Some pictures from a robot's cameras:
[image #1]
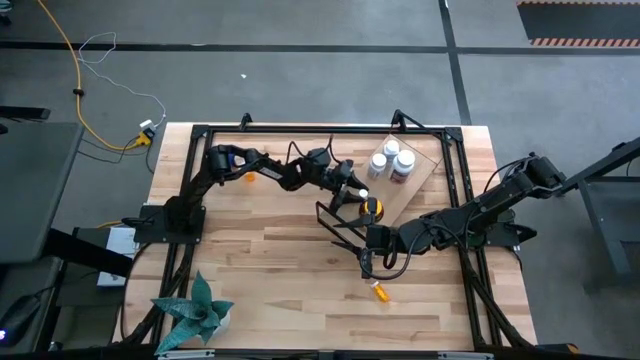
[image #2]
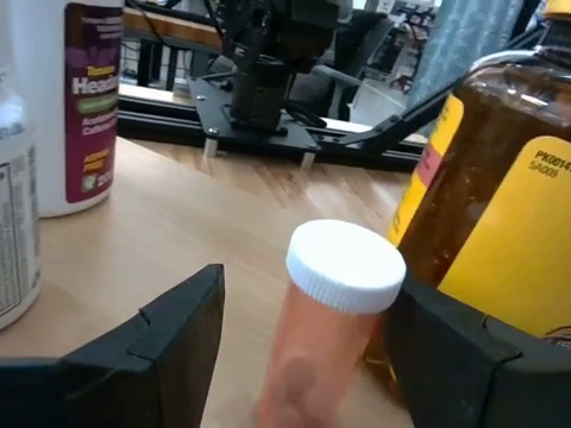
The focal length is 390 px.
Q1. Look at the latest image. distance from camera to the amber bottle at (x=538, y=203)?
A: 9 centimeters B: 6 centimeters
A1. A: 9 centimeters

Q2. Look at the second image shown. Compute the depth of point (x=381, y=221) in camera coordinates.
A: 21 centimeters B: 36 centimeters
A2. B: 36 centimeters

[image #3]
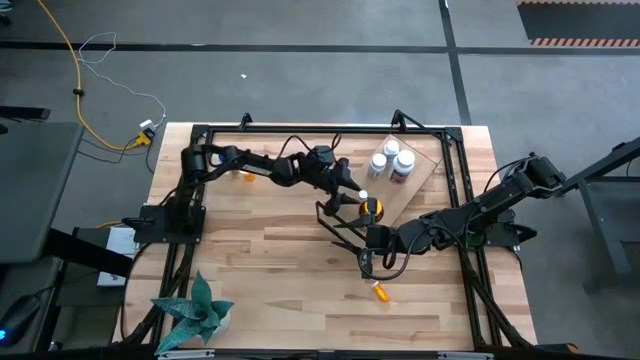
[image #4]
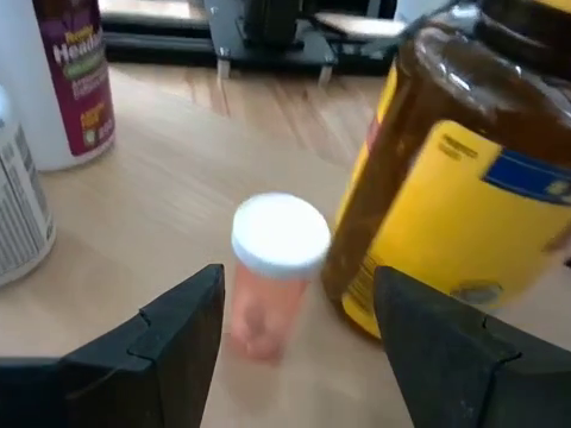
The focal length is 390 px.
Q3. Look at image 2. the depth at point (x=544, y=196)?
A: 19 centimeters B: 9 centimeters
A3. B: 9 centimeters

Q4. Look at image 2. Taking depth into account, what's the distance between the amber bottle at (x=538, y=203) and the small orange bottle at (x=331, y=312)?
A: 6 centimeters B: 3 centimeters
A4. A: 6 centimeters

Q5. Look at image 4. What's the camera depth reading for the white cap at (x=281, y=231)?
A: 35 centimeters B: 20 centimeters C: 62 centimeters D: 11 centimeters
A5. D: 11 centimeters

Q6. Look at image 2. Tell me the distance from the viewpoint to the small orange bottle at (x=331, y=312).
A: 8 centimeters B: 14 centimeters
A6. A: 8 centimeters

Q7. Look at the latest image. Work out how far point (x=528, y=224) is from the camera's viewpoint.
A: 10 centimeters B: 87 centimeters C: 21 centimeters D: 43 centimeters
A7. A: 10 centimeters

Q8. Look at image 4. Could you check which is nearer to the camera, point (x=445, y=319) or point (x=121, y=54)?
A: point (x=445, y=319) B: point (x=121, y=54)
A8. A: point (x=445, y=319)

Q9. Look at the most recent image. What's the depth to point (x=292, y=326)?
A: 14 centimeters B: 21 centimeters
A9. A: 14 centimeters

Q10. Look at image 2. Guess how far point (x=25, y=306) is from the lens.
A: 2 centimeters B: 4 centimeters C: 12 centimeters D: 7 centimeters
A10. C: 12 centimeters

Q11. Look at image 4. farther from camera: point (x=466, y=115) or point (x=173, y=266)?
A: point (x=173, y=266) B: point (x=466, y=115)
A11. A: point (x=173, y=266)

